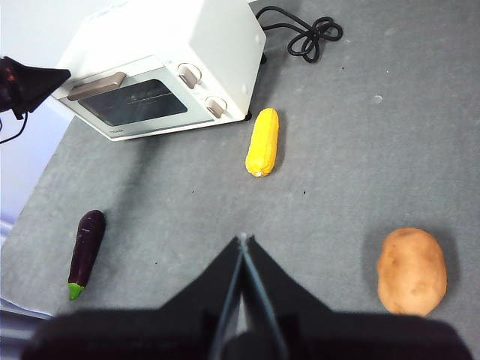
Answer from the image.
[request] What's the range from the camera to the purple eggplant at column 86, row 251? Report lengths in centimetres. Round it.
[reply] 63 cm.
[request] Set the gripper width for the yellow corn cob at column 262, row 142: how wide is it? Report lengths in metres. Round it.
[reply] 0.04 m.
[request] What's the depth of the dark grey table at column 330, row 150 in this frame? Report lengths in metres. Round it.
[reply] 0.51 m.
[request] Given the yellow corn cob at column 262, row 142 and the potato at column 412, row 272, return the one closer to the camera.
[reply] The potato.
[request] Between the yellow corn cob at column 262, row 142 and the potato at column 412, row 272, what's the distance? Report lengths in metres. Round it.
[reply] 0.29 m.
